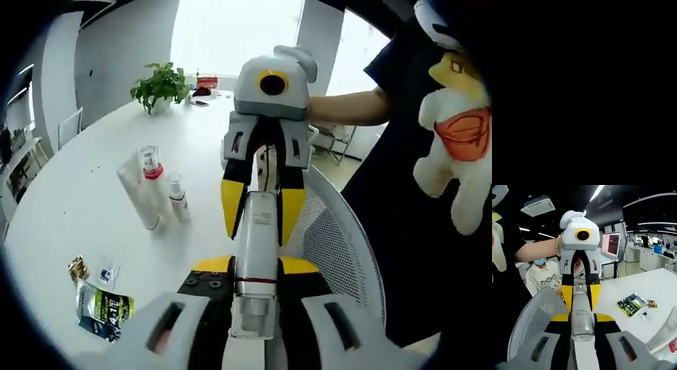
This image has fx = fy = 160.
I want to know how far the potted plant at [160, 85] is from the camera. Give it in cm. 70.0
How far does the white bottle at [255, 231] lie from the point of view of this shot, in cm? 11.6
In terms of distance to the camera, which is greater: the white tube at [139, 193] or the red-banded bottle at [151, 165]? red-banded bottle
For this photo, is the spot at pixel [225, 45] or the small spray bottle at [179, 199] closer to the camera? small spray bottle at [179, 199]
